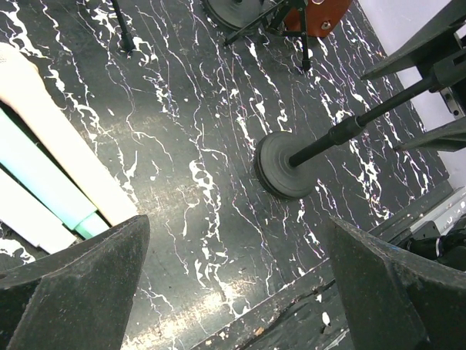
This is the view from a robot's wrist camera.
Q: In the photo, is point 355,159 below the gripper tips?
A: no
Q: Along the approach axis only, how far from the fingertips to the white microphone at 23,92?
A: 176 mm
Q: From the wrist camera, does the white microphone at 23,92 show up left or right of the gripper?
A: left
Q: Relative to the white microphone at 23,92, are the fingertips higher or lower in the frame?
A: lower
